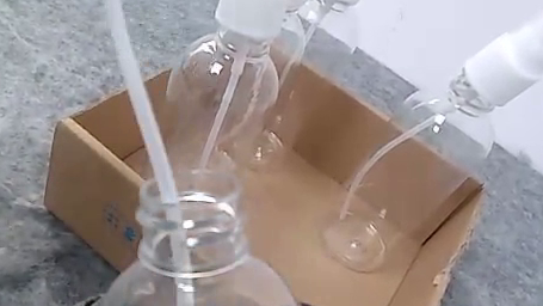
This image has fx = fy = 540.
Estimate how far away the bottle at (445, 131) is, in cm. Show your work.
Physical span ≈ 13.7 cm
Endpoints: (345, 264), (529, 22)
Span in pixels = sqrt((529 - 345)^2 + (264 - 22)^2) = 304 px
Depth = focal length * physical span / span in pixels = 540 * 13.7 / 304 = 24.3 cm
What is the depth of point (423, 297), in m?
0.229
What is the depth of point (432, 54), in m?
0.440
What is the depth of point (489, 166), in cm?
40.7
